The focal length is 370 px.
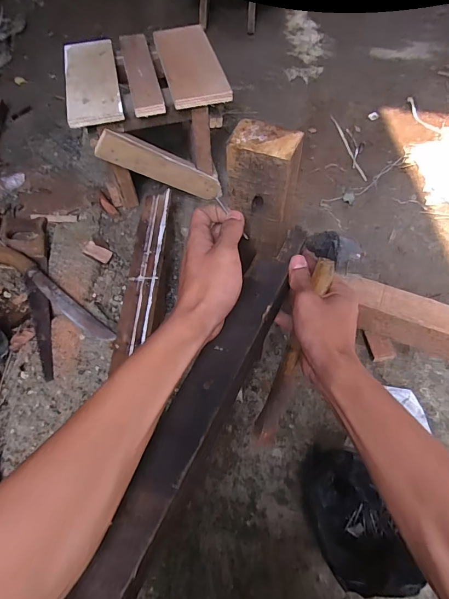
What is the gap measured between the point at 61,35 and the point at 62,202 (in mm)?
899

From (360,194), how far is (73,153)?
774 millimetres

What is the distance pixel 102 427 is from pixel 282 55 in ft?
4.490

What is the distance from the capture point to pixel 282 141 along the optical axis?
11.93 inches

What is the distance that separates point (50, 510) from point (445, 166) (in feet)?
3.550

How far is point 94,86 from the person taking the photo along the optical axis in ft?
2.317

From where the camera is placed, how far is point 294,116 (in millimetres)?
1077

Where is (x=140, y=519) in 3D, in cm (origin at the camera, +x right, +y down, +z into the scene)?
(-6.5, 17.1, 28.4)

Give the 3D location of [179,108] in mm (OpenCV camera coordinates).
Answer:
(-87, -368, 706)

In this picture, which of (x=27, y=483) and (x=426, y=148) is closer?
(x=27, y=483)

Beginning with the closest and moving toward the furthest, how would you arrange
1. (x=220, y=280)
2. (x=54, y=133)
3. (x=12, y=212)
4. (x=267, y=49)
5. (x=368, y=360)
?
(x=220, y=280), (x=368, y=360), (x=12, y=212), (x=54, y=133), (x=267, y=49)

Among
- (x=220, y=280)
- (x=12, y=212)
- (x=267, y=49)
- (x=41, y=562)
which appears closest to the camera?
(x=41, y=562)

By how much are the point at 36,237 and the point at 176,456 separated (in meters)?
0.712

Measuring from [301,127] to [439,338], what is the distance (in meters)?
0.837

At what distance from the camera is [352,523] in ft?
1.744

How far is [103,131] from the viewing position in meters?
0.709

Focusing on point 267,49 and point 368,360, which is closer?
point 368,360

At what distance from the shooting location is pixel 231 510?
561 millimetres

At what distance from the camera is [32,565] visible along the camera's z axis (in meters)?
0.211

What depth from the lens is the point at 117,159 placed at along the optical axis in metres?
0.762

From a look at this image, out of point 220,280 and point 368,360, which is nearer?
point 220,280

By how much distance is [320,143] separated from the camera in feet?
3.361

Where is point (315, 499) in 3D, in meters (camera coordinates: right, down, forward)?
(0.129, 0.284, 0.522)
